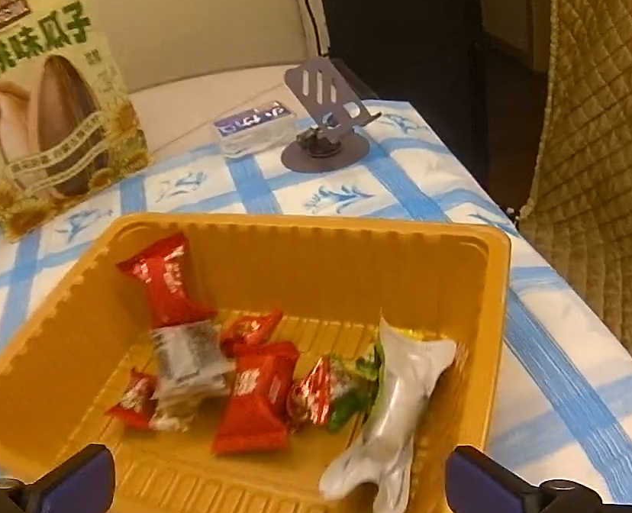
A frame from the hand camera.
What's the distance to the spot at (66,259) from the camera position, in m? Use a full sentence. Relative to the camera, the spot at (66,259) sits at a depth of 0.504 m.
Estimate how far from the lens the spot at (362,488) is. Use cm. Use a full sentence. The range from the camera to the spot at (362,488) is 27.4 cm.
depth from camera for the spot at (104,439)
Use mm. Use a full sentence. Seen from the camera, the spot at (104,439) lies at a depth of 326 mm.
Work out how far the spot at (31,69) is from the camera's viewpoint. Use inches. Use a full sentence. The camera sees the spot at (31,69) at a depth of 19.5 in.
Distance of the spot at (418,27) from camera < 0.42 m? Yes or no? no
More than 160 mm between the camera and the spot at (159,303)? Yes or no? yes
